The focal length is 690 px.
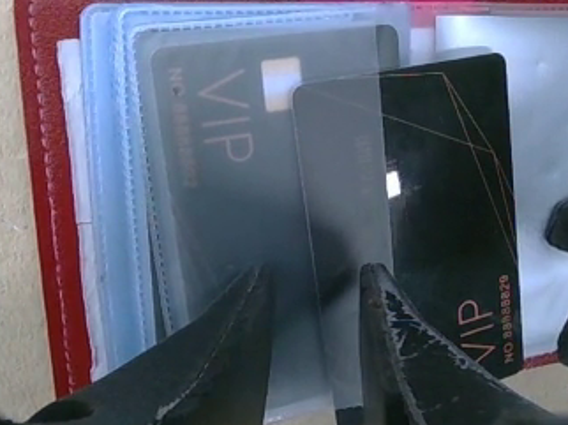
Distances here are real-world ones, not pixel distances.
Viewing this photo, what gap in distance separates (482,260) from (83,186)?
0.09 m

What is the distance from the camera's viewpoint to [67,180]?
0.15m

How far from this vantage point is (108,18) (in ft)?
0.45

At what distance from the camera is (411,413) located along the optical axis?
0.235 feet

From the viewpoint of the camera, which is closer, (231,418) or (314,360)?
(231,418)

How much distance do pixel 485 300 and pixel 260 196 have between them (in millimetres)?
66

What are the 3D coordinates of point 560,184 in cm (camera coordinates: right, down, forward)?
(7.4, -0.7, 17.7)

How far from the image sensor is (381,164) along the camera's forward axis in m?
0.15

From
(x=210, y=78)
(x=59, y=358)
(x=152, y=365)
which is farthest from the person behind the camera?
(x=59, y=358)

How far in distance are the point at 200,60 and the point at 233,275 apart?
4.6 cm

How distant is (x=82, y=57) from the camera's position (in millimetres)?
138

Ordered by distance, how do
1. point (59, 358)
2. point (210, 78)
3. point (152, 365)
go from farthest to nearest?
1. point (59, 358)
2. point (210, 78)
3. point (152, 365)

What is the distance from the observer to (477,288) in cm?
16.9

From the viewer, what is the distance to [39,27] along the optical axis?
13.8 centimetres

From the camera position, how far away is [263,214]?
0.15 meters

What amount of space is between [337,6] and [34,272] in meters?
0.09

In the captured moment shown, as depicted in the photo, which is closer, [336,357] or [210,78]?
[210,78]

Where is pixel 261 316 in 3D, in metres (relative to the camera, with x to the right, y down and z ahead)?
(-0.004, 0.019, 0.127)

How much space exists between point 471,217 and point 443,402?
0.09 metres

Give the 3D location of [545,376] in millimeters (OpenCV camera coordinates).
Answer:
(76, 48, 195)

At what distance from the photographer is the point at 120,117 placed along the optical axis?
0.14 metres

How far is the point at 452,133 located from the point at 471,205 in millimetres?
19

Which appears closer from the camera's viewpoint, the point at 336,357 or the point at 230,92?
the point at 230,92
